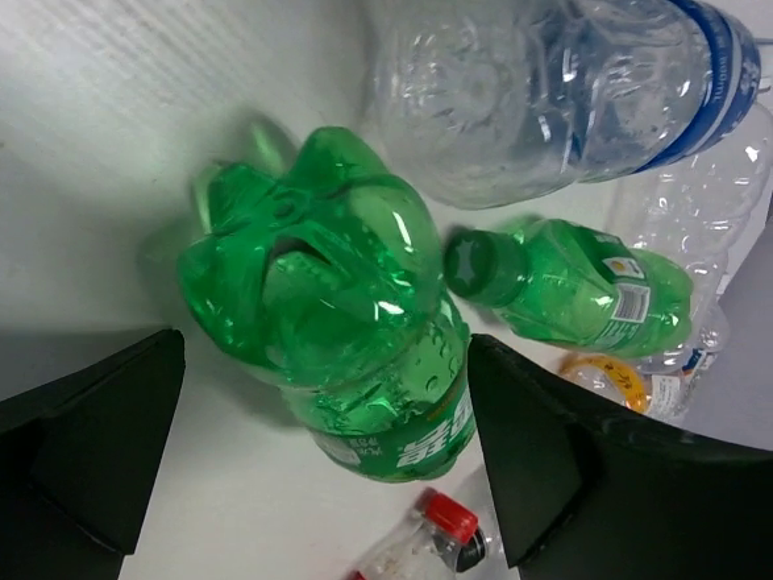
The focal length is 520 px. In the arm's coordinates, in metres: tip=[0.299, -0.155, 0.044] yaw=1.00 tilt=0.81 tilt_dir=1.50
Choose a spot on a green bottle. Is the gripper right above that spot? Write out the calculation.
Green bottle: pixel (312, 278)
Going straight down, the gripper lands at: (323, 342)
Gap right in the image ≈ -0.019 m
Gap up in the image ≈ 0.037 m
Image right, in the arm's axes = (cos(yaw), sin(yaw)) = (cos(1.00), sin(1.00)) = (0.540, 0.841)
Image up, in the arm's axes = (-sin(yaw), cos(yaw)) = (-0.841, 0.540)
Move = gap right * image right + gap up * image up = -0.019 * (0.540, 0.841) + 0.037 * (-0.841, 0.540) = (-0.041, 0.004) m
Goal = tip + move = (0.299, -0.155) + (-0.041, 0.004) = (0.258, -0.151) m
Distance to move = sqrt((-0.041)^2 + 0.004^2) = 0.041 m
Lined up (within 0.02 m)? 0.041 >= 0.02, so no
